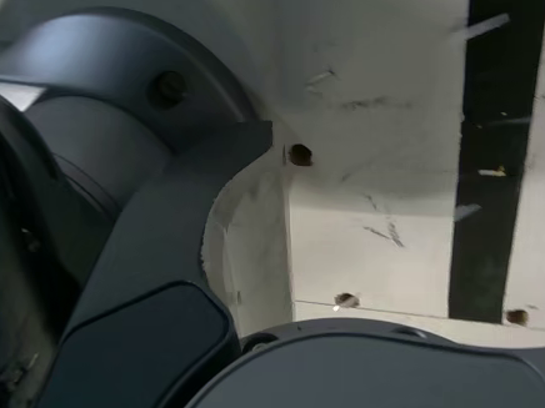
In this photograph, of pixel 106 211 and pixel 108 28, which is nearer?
pixel 106 211

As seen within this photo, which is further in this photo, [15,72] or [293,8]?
[15,72]

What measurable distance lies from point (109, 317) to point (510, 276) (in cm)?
15.5

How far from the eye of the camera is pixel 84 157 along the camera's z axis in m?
0.140

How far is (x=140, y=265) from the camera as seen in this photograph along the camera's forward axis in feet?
0.262

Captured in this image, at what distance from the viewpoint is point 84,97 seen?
15.8cm

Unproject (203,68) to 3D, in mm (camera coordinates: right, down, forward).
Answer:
(-22, -44, 156)

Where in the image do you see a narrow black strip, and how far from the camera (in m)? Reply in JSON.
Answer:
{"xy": [503, 96], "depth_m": 0.143}

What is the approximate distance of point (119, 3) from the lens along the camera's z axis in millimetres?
159

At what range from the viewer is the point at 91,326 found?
7.1 cm

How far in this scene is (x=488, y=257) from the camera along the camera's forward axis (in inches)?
6.99

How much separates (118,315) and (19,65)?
0.426ft

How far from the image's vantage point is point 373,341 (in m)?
0.062

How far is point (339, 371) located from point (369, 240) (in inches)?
5.22

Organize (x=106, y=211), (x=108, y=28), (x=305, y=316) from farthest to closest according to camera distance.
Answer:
(x=305, y=316) > (x=108, y=28) > (x=106, y=211)

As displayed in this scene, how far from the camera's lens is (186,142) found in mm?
162

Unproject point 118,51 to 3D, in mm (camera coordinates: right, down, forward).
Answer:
(-50, -50, 156)
